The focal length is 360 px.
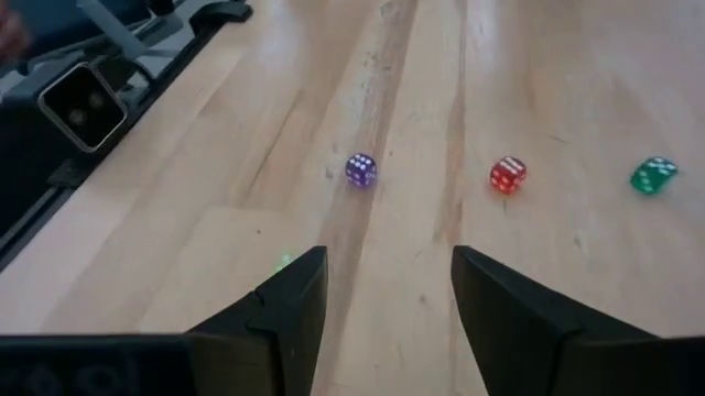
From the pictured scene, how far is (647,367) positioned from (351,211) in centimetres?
15.9

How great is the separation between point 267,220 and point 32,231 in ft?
0.458

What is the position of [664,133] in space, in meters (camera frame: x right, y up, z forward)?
(0.188, 0.040, 0.215)

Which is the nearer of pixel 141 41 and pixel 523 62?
pixel 523 62

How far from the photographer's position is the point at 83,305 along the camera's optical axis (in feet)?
0.571

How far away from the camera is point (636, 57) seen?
26.5 cm

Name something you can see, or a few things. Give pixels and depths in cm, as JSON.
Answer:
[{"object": "violet mini die", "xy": [360, 171], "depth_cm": 19.9}, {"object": "red mini die", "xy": [507, 174], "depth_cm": 19.1}, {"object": "green mini die", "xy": [654, 175], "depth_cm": 18.2}]

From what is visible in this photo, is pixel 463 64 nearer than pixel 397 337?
No

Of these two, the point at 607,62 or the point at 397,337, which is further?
the point at 607,62

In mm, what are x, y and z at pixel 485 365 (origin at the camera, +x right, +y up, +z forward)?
(31, -40, 85)

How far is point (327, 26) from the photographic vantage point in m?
0.332

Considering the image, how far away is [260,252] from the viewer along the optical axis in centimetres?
18.5

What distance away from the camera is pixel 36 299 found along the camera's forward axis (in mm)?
178

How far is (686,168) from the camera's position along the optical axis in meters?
0.197

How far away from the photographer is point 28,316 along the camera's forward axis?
6.81 inches

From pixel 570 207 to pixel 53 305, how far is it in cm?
26.7

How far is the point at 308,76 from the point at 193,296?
0.610 ft

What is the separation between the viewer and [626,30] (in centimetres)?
28.9
